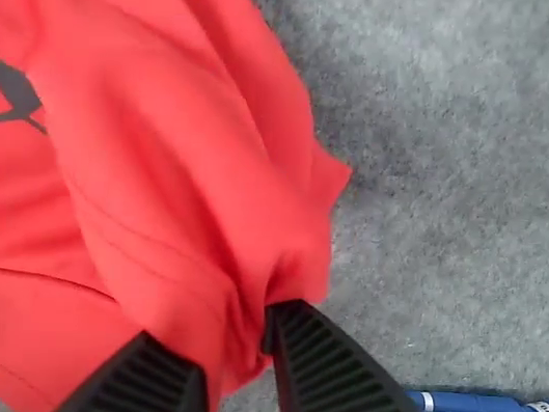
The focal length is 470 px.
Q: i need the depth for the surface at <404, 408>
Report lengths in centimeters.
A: Estimated at 8.4 cm.
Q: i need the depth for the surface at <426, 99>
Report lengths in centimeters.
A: Estimated at 23.0 cm.
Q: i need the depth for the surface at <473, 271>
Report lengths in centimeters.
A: Estimated at 26.0 cm.
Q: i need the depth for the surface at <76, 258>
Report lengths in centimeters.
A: Estimated at 20.0 cm.
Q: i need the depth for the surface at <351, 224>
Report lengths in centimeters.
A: Estimated at 24.3 cm.
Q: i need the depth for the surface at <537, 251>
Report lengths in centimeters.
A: Estimated at 26.2 cm.
